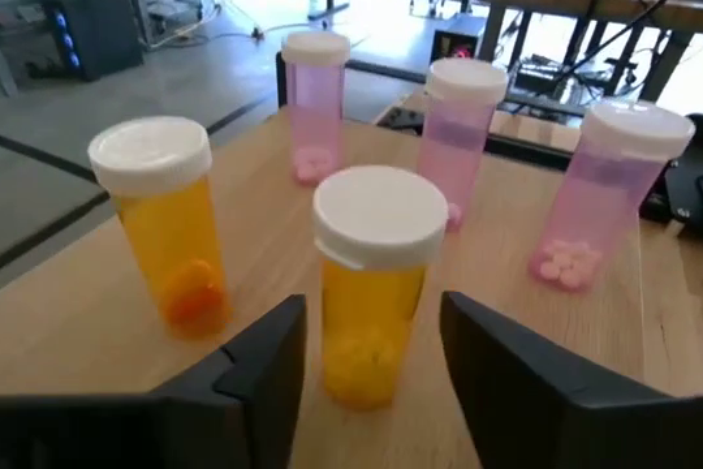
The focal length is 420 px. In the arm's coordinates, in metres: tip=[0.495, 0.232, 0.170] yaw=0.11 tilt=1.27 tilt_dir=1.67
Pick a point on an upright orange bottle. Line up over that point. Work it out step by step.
Upright orange bottle: pixel (375, 282)
Spot straight below the gripper: (372, 312)
Error right in the picture ≈ -0.003 m
Error up in the picture ≈ -0.019 m (measured in the arm's xy plane; from this camera angle, the point appears above the landing spot)
Picture right, in the arm's axes = (cos(yaw), sin(yaw)) = (cos(0.11), sin(0.11)) = (0.994, 0.110)
Picture up, in the arm's axes = (-sin(yaw), cos(yaw)) = (-0.110, 0.994)
Move = error right · picture right + error up · picture up = -0.003 · (0.994, 0.110) + (-0.019) · (-0.110, 0.994) = (-0.001, -0.019) m
Goal = tip + move = (0.495, 0.232) + (-0.001, -0.019) = (0.494, 0.213) m
Distance to move = √((-0.001)² + (-0.019)²) = 0.019 m
Lined up to begin with (within 0.02 m)? 0.019 < 0.02, so yes
